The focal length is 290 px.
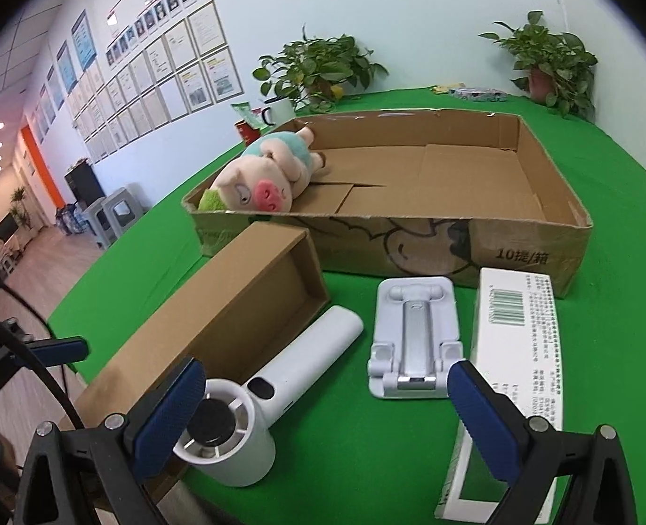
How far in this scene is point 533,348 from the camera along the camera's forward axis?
0.462 ft

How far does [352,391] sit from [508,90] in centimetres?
136.9

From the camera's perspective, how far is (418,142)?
0.49 meters

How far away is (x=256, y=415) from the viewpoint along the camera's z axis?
0.14 m

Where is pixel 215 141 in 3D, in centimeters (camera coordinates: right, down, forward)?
(-71.5, -81.6, 171.0)

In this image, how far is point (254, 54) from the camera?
121.8 centimetres

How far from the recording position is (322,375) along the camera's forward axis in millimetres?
209

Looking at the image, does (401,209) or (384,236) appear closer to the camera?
(384,236)

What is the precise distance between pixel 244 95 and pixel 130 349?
5.428 ft

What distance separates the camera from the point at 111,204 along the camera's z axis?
221.9 cm

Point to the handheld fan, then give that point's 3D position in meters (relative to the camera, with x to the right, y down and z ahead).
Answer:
(247,424), at (-0.043, 0.090, 0.139)

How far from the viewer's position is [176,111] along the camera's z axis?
1.64m

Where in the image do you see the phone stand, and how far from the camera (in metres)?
(413, 340), 0.189 metres

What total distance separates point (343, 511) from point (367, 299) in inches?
7.00

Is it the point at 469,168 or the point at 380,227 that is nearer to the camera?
the point at 380,227

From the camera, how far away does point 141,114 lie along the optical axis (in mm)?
1745

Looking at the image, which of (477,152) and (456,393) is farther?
(477,152)

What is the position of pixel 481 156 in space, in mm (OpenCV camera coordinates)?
(267, -182, 412)

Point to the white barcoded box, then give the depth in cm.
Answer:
(506, 382), 13.2 cm

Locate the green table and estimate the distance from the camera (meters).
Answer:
(417, 489), 0.127 meters

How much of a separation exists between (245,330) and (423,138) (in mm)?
462
